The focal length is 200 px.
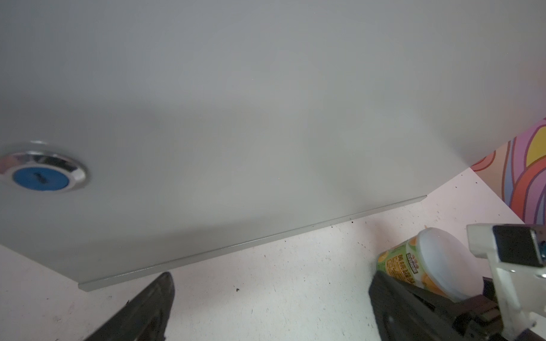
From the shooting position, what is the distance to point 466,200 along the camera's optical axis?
0.460 m

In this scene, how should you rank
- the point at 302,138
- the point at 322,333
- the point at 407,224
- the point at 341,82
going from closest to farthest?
the point at 341,82
the point at 302,138
the point at 322,333
the point at 407,224

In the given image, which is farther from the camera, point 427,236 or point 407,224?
point 407,224

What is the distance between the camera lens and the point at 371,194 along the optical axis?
26.2 centimetres

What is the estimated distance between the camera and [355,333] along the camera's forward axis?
24.0 centimetres

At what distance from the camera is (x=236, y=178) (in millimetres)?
130

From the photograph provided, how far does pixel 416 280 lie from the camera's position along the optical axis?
230mm

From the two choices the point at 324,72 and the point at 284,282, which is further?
the point at 284,282

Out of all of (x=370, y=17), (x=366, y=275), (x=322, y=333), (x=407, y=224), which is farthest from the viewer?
(x=407, y=224)

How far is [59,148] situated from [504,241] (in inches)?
12.53

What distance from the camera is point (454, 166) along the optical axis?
292mm

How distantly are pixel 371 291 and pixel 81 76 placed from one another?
13.6cm

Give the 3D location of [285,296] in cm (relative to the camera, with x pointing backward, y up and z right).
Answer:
(-24.2, -14.2, 1.5)

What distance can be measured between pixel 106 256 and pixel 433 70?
25.4cm

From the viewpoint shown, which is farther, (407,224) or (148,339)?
(407,224)

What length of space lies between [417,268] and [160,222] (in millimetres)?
268

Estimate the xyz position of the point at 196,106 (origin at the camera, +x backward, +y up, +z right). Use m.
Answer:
(-0.081, 0.024, -0.031)

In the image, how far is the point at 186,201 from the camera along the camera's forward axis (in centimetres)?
13.2

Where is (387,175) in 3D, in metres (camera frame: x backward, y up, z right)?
(-0.227, -0.005, 0.129)

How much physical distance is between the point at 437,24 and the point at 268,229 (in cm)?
20.7

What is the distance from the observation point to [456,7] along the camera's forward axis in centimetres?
8.6

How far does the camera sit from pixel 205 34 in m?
0.062

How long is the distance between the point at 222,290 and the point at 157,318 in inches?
6.38
